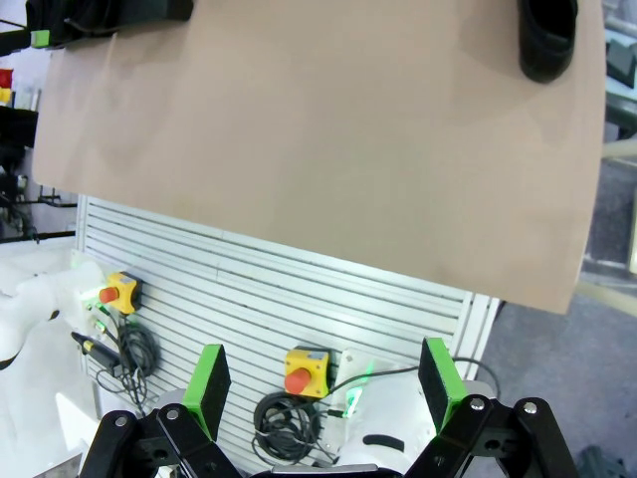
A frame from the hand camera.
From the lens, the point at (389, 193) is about 46.0 cm away.
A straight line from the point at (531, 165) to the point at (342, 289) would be 37.7 cm long.
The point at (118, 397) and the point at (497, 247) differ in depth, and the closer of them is the point at (497, 247).
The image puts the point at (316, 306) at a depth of 65.9 cm.
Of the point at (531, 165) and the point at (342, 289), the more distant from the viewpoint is the point at (342, 289).
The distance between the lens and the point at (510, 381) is 123.2 cm.
